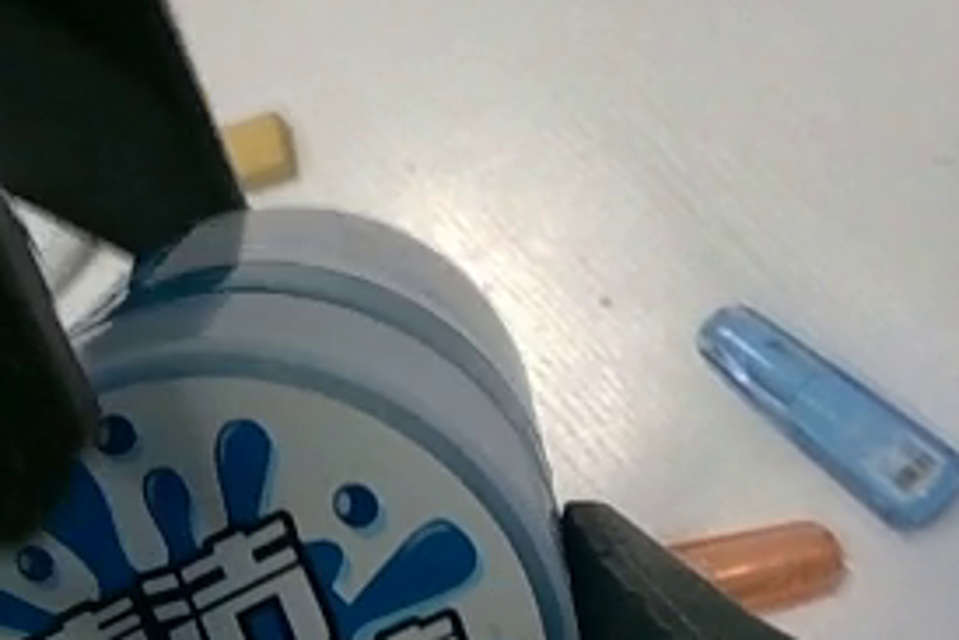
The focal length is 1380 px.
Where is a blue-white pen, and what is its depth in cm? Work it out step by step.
Pixel: (908, 470)
Opposite edges: (704, 330), (949, 505)
Size in the image = √((949 - 704)² + (505 - 330)²) = 301 px
Physical size ≈ 8.5 cm
Depth = focal length × physical size / size in the image = 1380 × 8.5 / 301 = 39.0 cm
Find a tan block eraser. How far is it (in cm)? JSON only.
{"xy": [260, 152], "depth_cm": 50.0}
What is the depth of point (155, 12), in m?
0.178
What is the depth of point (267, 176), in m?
0.500
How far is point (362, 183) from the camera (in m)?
0.490
